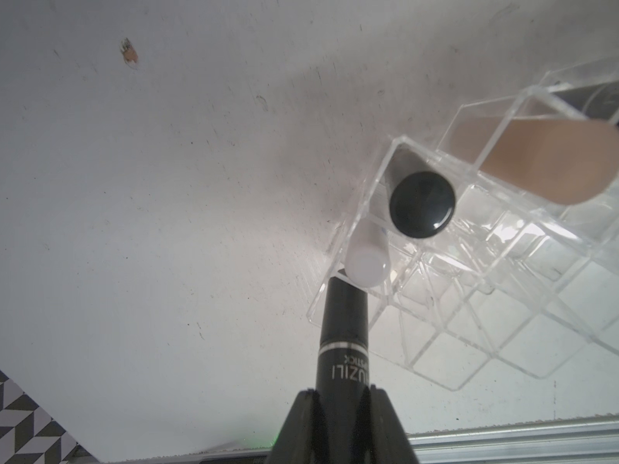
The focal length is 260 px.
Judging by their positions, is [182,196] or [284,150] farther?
[182,196]

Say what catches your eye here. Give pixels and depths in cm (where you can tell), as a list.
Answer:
- white lipstick (366, 265)
- black lipstick (344, 322): 10.0 cm

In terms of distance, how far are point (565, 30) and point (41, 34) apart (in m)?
0.279

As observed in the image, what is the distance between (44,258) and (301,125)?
254mm

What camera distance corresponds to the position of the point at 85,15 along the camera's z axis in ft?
0.544

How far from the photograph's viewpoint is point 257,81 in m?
0.155

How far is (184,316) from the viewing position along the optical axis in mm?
235

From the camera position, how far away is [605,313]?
151 millimetres

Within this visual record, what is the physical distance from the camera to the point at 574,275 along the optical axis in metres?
0.146

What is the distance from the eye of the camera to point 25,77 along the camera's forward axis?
0.616ft

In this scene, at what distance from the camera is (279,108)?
6.17 inches

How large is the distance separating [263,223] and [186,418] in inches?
9.84

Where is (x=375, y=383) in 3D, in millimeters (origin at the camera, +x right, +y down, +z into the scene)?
(58, 123, 214)

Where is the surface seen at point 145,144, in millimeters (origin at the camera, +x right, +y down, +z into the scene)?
(-106, -53, 185)

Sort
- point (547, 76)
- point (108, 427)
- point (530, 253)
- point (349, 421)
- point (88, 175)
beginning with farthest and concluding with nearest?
point (108, 427)
point (88, 175)
point (530, 253)
point (547, 76)
point (349, 421)

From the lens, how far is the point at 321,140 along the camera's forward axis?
157 mm

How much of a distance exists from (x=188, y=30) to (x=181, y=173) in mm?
76

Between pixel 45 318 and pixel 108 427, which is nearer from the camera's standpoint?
pixel 45 318
